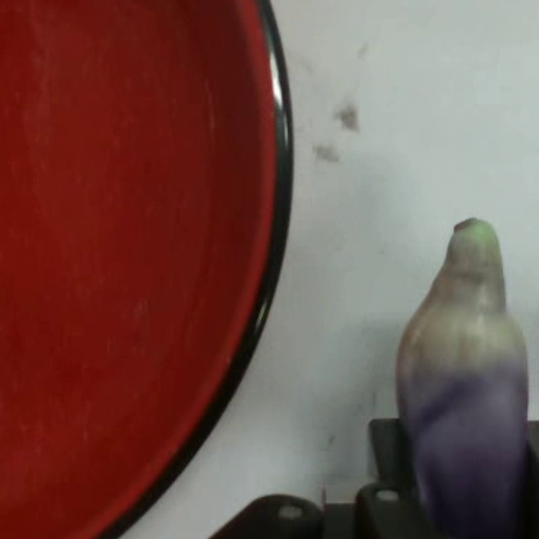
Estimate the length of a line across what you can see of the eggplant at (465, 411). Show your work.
Real size ~ 2.4 cm
Endpoints: (398, 413), (528, 410)
Size in the image = sqrt((528 - 398)**2 + (413 - 410)**2) = 130 px
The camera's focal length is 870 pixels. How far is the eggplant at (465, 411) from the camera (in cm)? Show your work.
Depth = focal length * real size / size in the image = 870 * 2.4 / 130 = 16.1 cm
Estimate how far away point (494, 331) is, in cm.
15.7
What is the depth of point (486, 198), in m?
0.243
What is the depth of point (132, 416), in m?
0.244
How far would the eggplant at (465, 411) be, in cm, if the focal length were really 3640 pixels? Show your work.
Depth = focal length * real size / size in the image = 3640 * 2.4 / 130 = 67.2 cm
